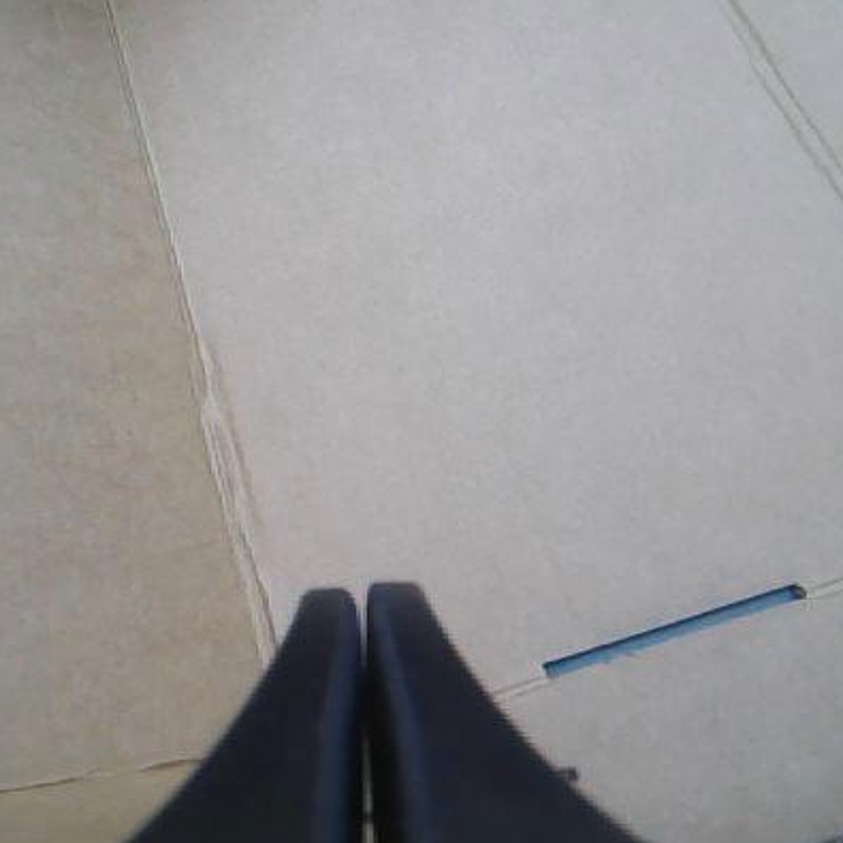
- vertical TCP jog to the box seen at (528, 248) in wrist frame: 0.2 in up
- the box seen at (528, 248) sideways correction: 1.9 in right
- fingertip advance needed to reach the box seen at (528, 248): 7.2 in
